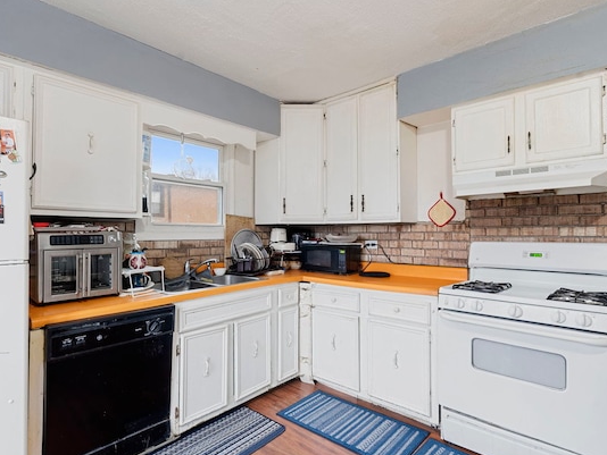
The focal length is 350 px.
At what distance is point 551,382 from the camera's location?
1854mm

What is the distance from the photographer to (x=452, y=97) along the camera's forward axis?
2.51m

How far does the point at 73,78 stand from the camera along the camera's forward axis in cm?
198

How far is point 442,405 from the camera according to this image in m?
2.19

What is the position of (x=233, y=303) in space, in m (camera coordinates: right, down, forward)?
(-0.48, 0.52, 2.40)

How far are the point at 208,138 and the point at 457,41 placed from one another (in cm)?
193

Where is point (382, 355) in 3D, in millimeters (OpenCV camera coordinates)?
(543, 893, 2483)

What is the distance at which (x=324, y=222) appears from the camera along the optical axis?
3.24 m

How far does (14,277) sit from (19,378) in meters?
0.42

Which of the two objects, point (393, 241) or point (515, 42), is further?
point (393, 241)

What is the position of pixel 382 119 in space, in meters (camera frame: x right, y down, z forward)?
(0.63, -0.87, 2.91)

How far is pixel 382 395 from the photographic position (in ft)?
8.14

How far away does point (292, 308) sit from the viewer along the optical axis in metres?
2.86

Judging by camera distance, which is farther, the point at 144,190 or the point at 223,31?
the point at 144,190

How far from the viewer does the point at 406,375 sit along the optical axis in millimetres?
2376

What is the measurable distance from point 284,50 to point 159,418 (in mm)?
2428

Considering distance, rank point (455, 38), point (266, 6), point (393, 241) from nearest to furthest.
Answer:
point (266, 6)
point (455, 38)
point (393, 241)

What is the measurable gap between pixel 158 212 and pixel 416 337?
210cm

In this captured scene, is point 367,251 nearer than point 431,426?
No

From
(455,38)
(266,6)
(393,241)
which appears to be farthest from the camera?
(393,241)

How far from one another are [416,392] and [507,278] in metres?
0.98

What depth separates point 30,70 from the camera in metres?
1.82

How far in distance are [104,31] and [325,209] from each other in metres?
2.07
